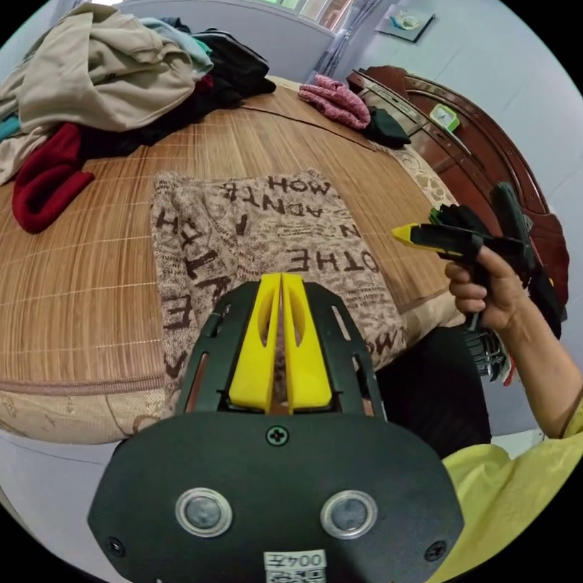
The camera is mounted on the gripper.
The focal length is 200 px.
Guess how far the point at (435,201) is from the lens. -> 42.4 inches
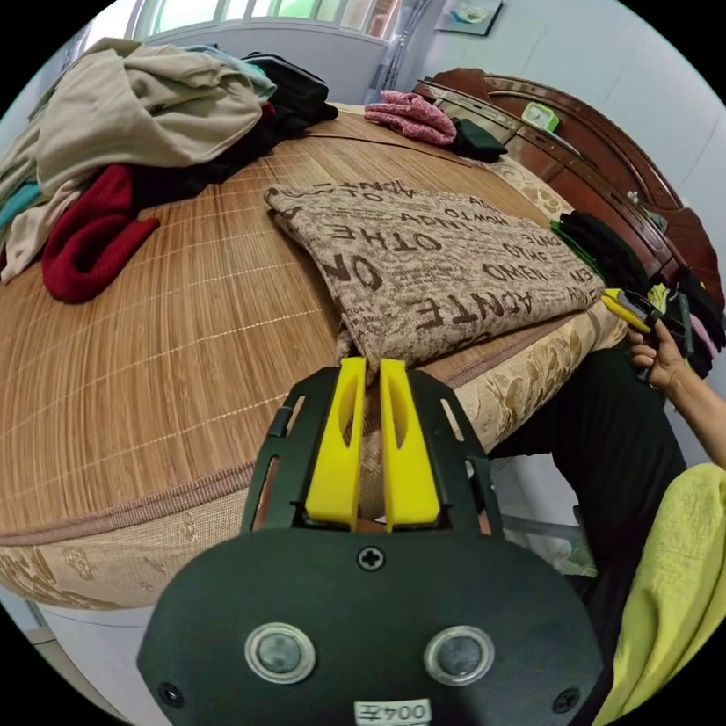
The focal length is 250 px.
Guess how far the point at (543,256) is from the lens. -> 20.4 inches
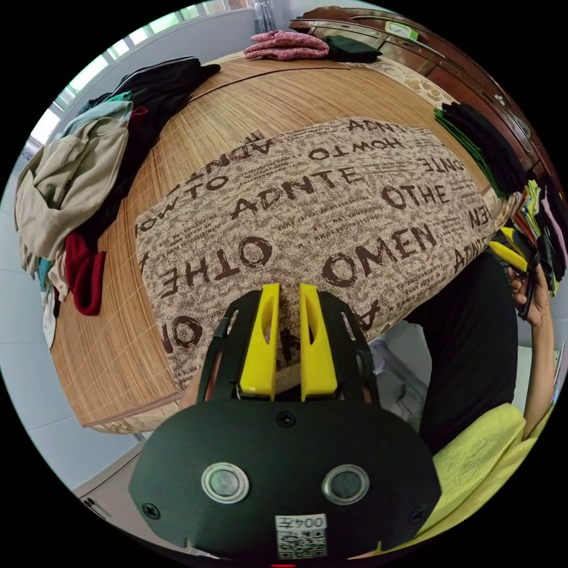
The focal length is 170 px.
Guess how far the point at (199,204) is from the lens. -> 10.3 inches
